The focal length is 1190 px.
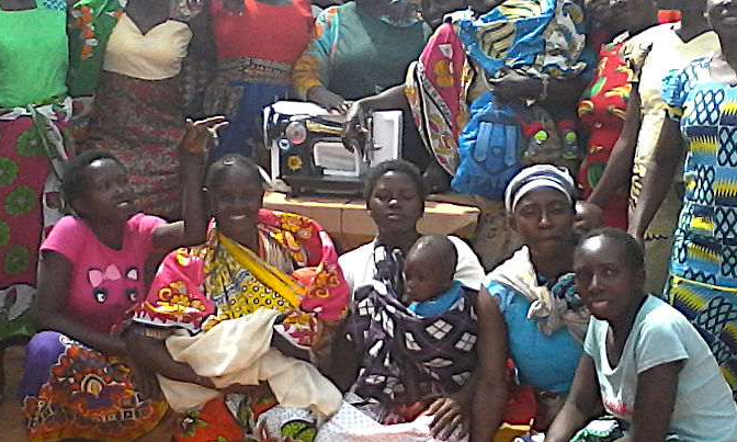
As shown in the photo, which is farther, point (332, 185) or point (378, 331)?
point (332, 185)

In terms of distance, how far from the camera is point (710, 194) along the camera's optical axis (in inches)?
138

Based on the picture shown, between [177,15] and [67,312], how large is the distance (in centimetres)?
142

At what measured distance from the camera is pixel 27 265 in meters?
4.83

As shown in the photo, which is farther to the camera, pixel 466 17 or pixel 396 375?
pixel 466 17

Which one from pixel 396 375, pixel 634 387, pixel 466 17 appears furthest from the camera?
pixel 466 17

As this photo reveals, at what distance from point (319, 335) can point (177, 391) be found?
50 centimetres

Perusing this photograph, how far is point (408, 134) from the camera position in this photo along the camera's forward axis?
4.85 meters

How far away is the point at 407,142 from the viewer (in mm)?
4865

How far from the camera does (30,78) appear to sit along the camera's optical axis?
465cm

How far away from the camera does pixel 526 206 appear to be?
3.63 metres

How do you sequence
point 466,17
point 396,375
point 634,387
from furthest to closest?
point 466,17
point 396,375
point 634,387

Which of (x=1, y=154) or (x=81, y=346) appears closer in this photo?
(x=81, y=346)

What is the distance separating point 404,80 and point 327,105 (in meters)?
0.43

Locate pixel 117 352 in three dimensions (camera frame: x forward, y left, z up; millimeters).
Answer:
(3940, 825, -434)

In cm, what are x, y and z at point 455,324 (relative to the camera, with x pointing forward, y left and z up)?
(373, -27, -32)

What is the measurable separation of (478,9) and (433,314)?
1532 mm

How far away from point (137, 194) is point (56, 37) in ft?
2.25

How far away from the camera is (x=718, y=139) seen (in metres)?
3.46

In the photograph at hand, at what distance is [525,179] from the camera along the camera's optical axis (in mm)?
3664

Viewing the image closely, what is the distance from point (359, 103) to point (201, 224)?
91cm

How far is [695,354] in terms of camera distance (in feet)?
10.5

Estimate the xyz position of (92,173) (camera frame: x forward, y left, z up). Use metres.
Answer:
(4.04, 0.93, 0.16)
